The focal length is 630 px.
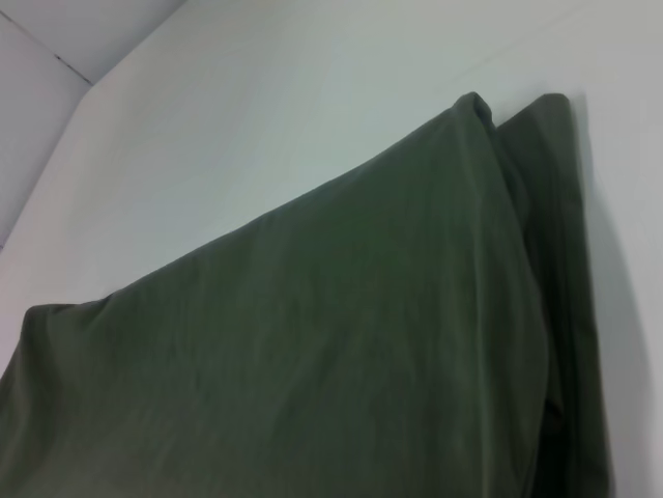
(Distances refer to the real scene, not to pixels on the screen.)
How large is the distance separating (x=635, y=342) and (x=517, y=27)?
8.75 inches

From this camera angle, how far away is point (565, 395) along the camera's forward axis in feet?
0.767

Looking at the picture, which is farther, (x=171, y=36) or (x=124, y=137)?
(x=171, y=36)

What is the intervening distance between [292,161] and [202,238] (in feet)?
0.333

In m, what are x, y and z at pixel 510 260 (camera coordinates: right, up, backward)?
(0.075, -0.004, -0.274)

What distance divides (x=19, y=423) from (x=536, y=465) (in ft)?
1.336

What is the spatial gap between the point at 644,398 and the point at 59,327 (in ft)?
1.547

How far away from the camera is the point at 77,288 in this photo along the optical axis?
0.652m

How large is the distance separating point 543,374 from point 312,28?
0.452m

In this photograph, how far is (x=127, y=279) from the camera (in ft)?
1.881

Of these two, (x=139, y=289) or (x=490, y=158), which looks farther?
(x=139, y=289)

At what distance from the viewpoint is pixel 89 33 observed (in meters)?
1.111

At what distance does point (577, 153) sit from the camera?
0.291m

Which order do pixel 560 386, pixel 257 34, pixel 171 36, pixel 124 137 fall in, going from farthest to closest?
pixel 171 36 > pixel 124 137 > pixel 257 34 > pixel 560 386

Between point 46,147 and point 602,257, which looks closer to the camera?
point 602,257

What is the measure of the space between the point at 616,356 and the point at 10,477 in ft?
1.381

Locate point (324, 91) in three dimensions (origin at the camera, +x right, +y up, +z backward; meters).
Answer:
(-0.010, 0.129, -0.506)

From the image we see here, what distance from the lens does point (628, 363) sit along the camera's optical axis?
0.224 meters

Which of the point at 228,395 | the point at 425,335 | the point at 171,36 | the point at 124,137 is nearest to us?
the point at 425,335

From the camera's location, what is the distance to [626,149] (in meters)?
0.274

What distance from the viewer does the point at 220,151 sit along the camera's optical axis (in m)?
0.589

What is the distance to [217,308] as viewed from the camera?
42.6 centimetres

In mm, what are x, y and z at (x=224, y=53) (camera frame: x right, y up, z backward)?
(-134, 234, -745)
